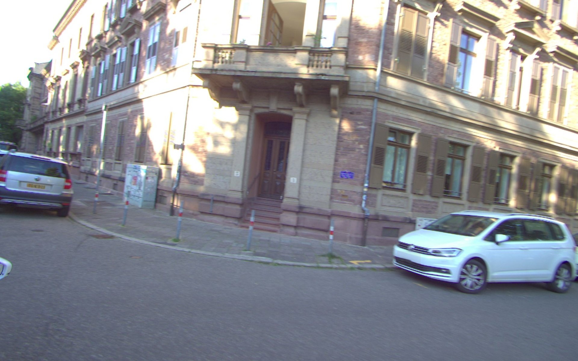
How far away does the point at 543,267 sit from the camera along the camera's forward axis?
649cm

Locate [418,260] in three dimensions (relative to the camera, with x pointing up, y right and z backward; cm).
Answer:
(-142, 260, -604)

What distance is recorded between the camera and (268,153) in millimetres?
13505

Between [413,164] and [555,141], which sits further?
[555,141]

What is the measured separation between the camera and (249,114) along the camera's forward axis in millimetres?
10071

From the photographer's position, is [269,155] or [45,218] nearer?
[45,218]

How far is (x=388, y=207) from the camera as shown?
993 centimetres

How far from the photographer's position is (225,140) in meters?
10.3

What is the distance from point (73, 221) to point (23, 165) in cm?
184

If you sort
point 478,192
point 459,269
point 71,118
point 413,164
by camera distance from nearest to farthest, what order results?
point 459,269 → point 413,164 → point 478,192 → point 71,118

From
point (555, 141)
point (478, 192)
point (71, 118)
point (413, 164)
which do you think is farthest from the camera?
point (71, 118)

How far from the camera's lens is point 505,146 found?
1180 centimetres

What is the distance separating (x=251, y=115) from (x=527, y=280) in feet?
28.3

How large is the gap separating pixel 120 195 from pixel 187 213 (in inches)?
245

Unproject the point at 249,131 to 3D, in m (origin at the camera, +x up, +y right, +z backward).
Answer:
(1.90, -1.40, -10.18)

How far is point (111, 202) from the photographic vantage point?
12733 millimetres

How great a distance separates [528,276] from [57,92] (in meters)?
37.2

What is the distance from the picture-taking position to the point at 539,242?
6.54m

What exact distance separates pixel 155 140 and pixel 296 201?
6884 millimetres

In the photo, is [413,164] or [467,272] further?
[413,164]

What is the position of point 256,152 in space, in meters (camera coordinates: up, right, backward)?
(1.27, -1.25, -11.04)

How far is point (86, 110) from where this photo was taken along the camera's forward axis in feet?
66.8

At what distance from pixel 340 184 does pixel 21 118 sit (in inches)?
2636
